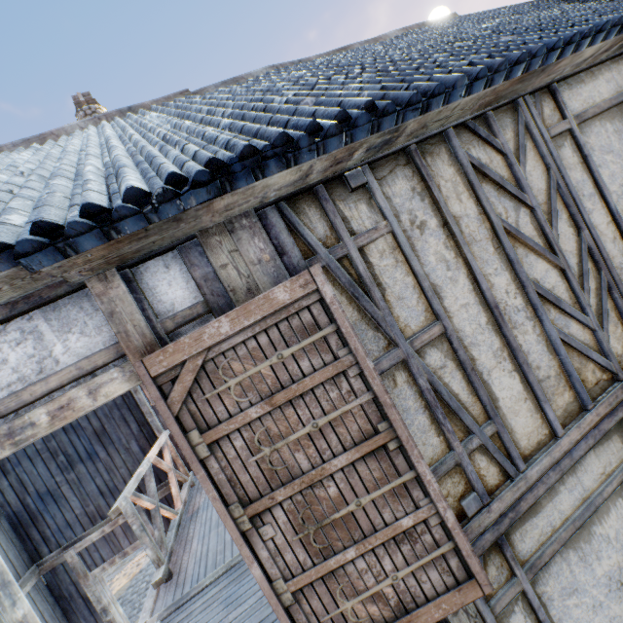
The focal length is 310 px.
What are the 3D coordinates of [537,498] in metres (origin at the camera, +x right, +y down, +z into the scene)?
(1.79, 1.48, 2.46)

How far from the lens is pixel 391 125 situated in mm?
1841

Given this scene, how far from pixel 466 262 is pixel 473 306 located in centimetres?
36

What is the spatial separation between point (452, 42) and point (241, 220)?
313 cm

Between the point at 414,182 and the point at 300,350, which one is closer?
the point at 300,350

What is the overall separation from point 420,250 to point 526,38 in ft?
5.97

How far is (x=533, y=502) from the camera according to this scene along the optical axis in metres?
2.45

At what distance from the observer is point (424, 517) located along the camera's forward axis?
72.2 inches

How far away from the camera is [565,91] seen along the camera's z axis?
120 inches

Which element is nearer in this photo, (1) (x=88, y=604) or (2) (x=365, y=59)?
(2) (x=365, y=59)

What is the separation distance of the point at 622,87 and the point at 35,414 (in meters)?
5.82

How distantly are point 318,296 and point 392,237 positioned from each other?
3.25ft

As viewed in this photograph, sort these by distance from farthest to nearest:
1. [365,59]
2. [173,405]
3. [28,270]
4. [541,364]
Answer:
1. [365,59]
2. [541,364]
3. [173,405]
4. [28,270]

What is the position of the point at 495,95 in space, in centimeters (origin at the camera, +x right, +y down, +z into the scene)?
(139, -163, 235)

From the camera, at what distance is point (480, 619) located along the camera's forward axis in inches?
90.3

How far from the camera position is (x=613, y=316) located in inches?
115

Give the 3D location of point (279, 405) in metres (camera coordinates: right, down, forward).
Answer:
(-0.18, 0.54, 1.79)

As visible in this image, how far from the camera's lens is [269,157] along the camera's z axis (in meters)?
1.59

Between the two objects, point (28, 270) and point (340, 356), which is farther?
point (340, 356)

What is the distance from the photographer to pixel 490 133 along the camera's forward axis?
2756 millimetres

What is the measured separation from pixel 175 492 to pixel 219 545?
177 centimetres

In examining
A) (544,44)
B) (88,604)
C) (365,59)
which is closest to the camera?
(544,44)

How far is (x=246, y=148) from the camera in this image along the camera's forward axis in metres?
1.50
